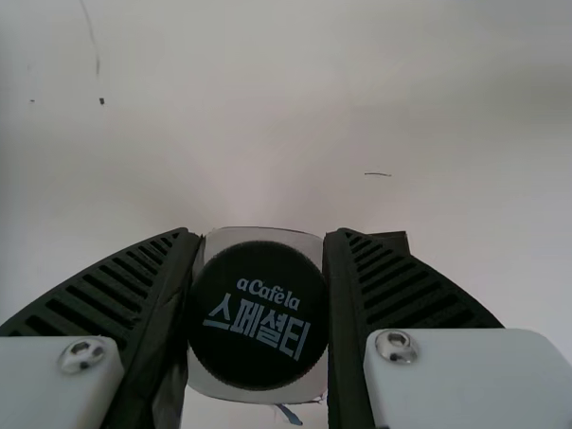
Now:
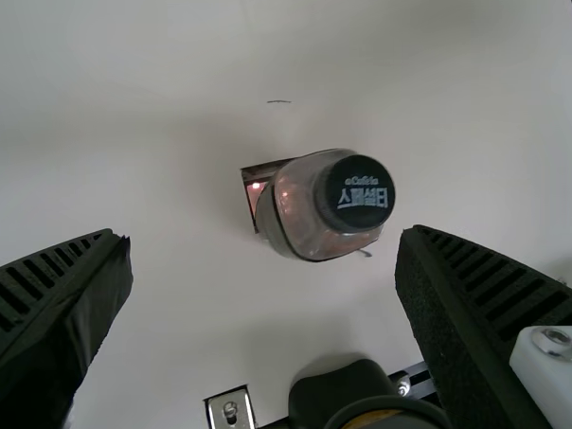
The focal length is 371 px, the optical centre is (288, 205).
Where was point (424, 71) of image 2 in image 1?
[525, 151]
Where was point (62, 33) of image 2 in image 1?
[178, 99]
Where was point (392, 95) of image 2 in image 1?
[491, 174]
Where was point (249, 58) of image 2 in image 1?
[348, 130]
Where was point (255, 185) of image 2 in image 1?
hidden
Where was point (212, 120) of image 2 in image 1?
[309, 189]
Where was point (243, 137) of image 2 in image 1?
[338, 208]
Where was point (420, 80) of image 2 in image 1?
[520, 160]
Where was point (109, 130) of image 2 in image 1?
[210, 191]
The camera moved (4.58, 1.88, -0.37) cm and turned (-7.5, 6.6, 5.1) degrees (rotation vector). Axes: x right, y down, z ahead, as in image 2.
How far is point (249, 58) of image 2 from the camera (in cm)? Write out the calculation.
In image 1: (348, 130)
Lens distortion: small
Without the rotation = (348, 130) rotated by (7.5, -6.6, -5.1) degrees = (297, 76)
Shift in x = 297 − 249 = 48 px
Pixels from centre = 297 − 288 = 9 px
Depth = (focal length × move right − pixels from centre × move ahead) ÷ shift = (371 × 4.58 − 9 × (-0.37)) ÷ 48 = (1699.18 − (-3.33)) ÷ 48 = 1702.51 ÷ 48 = 35.5 cm
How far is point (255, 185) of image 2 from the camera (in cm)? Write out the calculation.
In image 1: hidden, so can't triangulate
Depth ≈ 33.8 cm
